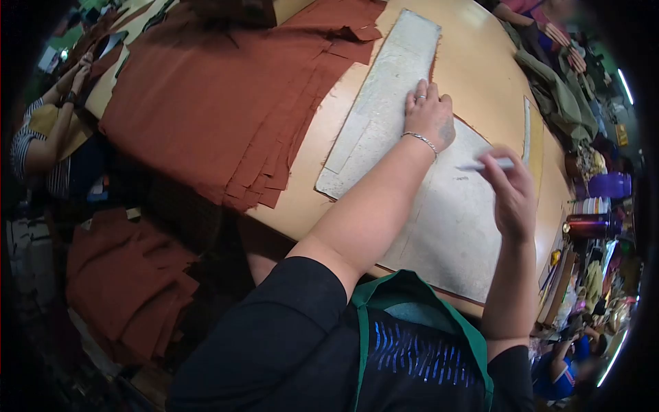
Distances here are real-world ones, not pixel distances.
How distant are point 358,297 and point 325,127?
23.1 centimetres

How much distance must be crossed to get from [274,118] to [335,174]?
0.392ft

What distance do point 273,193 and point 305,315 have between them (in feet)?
0.578

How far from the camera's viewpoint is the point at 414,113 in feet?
0.861

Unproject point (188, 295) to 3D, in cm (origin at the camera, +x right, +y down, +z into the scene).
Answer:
(-32.8, 20.1, 39.1)

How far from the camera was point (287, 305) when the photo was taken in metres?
0.156

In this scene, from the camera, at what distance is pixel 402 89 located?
0.942ft

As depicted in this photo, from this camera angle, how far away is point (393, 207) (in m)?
0.228

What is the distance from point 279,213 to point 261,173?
2.35 inches

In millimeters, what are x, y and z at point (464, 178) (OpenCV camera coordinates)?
(226, -53, 294)

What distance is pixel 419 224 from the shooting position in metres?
0.290

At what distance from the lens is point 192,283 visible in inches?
16.93

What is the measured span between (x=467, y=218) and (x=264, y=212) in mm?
319

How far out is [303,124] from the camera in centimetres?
28.2

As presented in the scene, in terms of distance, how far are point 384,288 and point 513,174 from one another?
0.721 ft

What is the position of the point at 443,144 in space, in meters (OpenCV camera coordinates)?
(0.154, -0.088, 0.242)

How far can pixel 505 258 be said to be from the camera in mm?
183

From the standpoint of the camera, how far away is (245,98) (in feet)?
0.883
